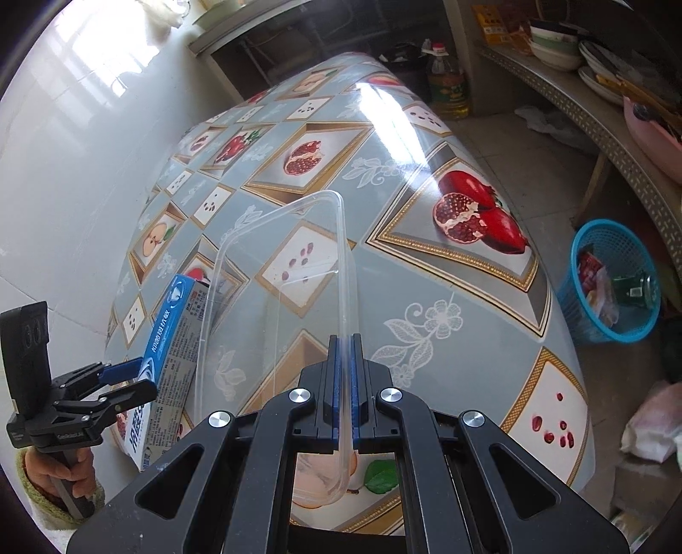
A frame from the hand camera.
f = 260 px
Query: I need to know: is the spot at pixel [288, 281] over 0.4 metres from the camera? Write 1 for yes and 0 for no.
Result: 0
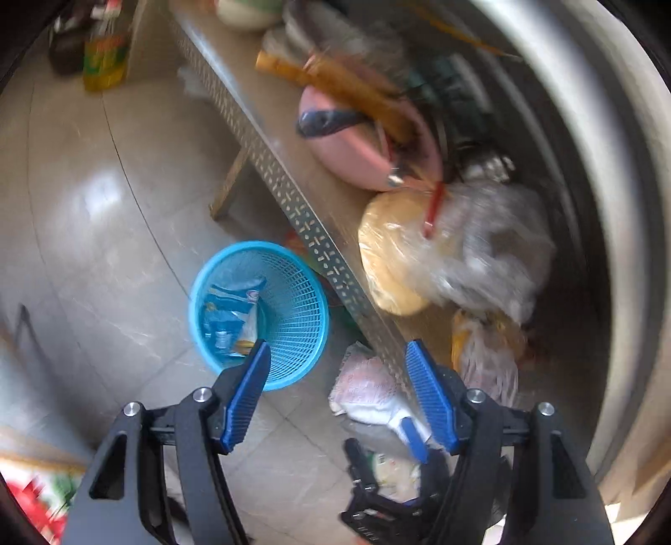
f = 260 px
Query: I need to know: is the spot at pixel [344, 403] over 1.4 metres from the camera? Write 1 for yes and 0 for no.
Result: 0
